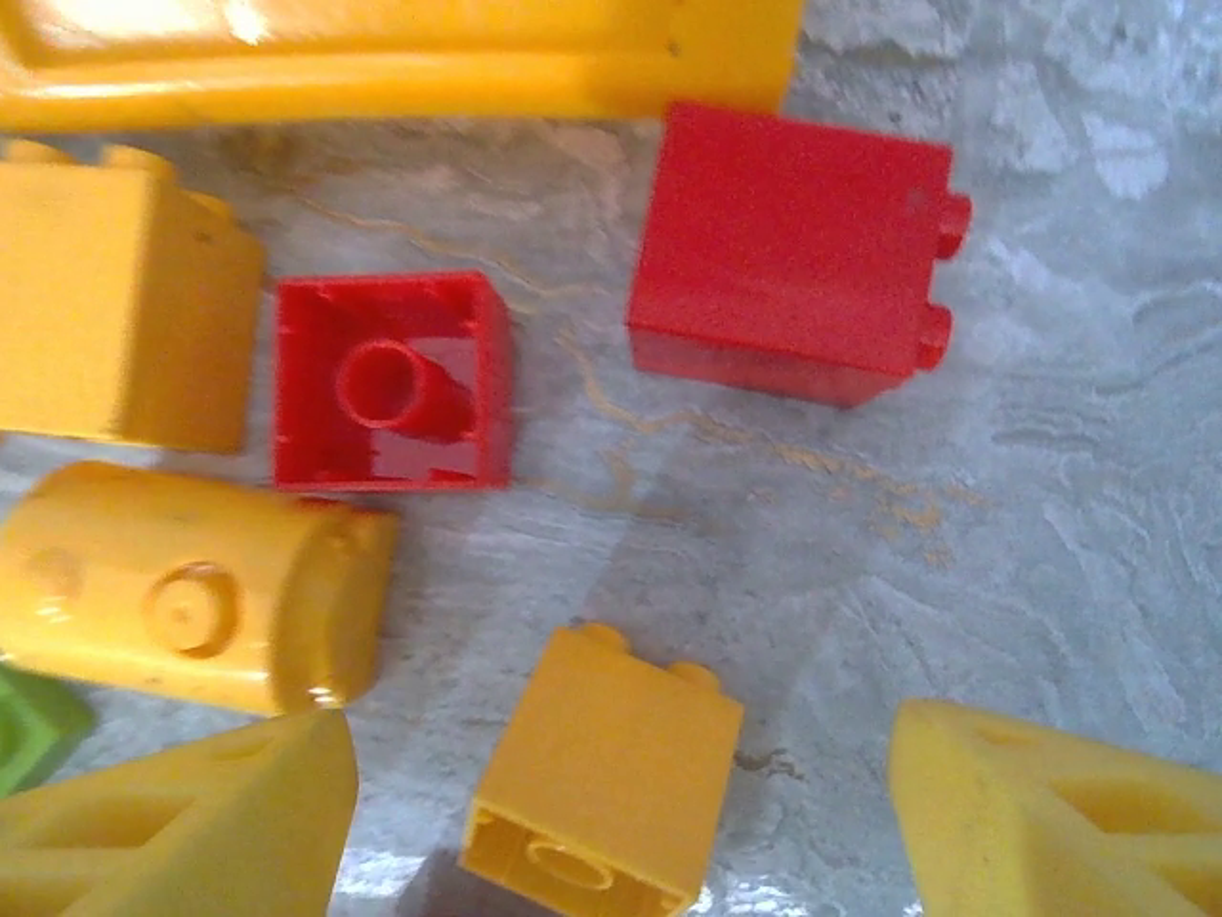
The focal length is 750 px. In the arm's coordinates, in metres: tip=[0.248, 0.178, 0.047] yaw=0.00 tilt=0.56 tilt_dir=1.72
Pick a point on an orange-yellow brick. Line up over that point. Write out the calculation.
Orange-yellow brick: pixel (128, 272)
Going straight down, the gripper lands at: (632, 710)
Gap right in the image ≈ -0.067 m
Gap up in the image ≈ 0.064 m
Image right, in the arm's axes = (cos(yaw), sin(yaw)) = (cos(0.00), sin(0.00)) = (1.000, 0.000)
Image up, in the arm's axes = (-sin(yaw), cos(yaw)) = (0.000, 1.000)
Move = gap right × image right + gap up × image up = -0.067 × (1.000, 0.000) + 0.064 × (0.000, 1.000) = (-0.067, 0.064) m
New position = tip + move = (0.248, 0.178) + (-0.067, 0.064) = (0.181, 0.242) m
Length of the move = √((-0.067)² + 0.064²) = 0.093 m
Lined up to begin with (within 0.02 m)? 0.093 ≥ 0.02, so no
